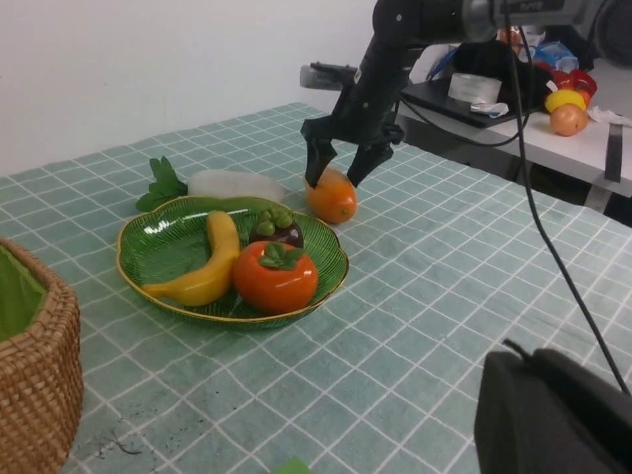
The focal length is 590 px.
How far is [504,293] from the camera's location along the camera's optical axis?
28.56 inches

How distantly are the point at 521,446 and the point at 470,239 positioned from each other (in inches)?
30.39

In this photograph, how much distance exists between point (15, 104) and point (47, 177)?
109 mm

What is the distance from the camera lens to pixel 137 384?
52.1cm

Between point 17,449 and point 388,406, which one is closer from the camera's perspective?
point 17,449

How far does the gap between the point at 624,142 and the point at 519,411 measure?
138.8 cm

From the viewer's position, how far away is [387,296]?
68.5cm

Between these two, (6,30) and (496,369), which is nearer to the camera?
(496,369)

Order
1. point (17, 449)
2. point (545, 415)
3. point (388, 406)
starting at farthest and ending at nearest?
point (388, 406)
point (17, 449)
point (545, 415)

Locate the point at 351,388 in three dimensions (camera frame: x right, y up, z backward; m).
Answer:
(0.033, -0.141, -0.551)

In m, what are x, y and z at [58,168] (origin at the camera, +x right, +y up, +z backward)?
(-0.374, 0.099, -0.851)

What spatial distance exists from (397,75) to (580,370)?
56.3 centimetres

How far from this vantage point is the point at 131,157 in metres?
0.920

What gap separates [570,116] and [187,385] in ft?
3.492

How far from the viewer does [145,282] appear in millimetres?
629

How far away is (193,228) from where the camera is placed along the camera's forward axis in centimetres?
71.7

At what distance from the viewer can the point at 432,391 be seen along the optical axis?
562mm

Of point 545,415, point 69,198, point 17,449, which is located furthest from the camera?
point 69,198

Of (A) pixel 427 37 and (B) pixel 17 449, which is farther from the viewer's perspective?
(A) pixel 427 37

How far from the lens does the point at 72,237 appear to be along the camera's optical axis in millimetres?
701

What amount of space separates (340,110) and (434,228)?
9.81 inches

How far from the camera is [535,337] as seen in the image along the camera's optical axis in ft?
2.151

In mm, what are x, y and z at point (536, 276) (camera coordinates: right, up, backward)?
(280, -51, -770)
